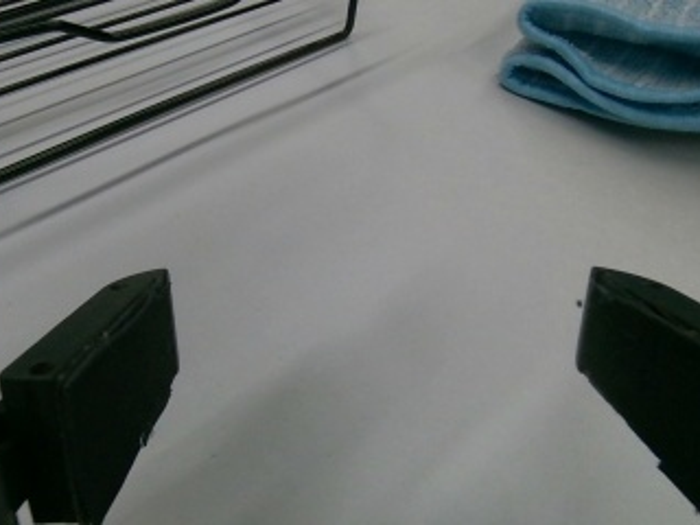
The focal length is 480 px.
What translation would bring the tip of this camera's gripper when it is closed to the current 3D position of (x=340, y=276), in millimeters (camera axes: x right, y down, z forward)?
(-7, -3, 51)

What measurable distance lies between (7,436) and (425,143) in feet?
0.598

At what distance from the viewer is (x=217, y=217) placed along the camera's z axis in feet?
0.571

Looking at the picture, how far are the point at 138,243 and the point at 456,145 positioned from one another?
0.135 meters

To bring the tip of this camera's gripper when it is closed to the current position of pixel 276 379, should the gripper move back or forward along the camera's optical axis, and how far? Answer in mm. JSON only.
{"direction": "forward", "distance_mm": 29}

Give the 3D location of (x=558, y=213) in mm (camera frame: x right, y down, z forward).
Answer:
(82, -19, 192)

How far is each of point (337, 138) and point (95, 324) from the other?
0.151 metres

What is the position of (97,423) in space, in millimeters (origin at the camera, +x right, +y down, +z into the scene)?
(-36, 23, 66)

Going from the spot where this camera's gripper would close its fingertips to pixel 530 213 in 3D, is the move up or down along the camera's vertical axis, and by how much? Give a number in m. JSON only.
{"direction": "up", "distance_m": 0.027}

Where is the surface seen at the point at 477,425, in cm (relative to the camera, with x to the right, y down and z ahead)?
(3.7, 4.8, 14.1)

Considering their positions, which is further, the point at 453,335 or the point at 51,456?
the point at 453,335

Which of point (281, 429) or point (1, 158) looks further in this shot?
point (1, 158)

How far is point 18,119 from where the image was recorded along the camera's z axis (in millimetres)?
193

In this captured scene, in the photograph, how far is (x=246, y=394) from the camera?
139 mm

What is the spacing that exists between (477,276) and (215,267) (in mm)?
92

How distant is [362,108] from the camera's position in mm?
216

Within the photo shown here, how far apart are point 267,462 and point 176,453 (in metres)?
0.025

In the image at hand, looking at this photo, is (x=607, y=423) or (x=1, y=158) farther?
(x=1, y=158)

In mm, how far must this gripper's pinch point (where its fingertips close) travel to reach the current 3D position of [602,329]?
49

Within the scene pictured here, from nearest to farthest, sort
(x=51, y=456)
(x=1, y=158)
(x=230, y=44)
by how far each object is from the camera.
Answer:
1. (x=51, y=456)
2. (x=1, y=158)
3. (x=230, y=44)

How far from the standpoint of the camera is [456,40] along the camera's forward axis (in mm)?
254

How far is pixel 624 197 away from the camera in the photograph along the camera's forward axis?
20.0 cm

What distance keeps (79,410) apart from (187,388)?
80mm

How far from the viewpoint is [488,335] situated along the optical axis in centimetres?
15.8

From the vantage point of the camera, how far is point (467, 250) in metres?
0.177

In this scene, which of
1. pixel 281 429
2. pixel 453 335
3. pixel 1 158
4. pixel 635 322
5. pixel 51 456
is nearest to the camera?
pixel 51 456

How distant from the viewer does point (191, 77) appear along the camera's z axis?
0.217 meters
